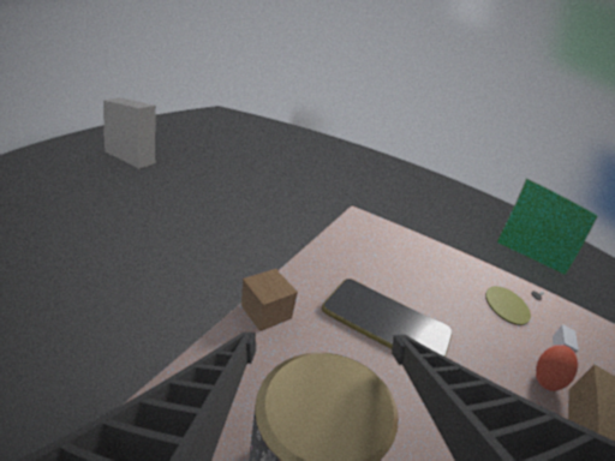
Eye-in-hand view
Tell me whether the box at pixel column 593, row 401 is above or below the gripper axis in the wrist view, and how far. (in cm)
13.2 down
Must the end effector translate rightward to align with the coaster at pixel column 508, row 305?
Yes.
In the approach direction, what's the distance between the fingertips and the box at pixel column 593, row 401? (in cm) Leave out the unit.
4.6
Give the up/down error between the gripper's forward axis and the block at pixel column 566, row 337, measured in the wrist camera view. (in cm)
10.3 down
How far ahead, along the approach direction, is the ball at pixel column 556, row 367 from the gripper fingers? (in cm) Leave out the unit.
9.6
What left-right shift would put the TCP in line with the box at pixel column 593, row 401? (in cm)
30.0 to the right
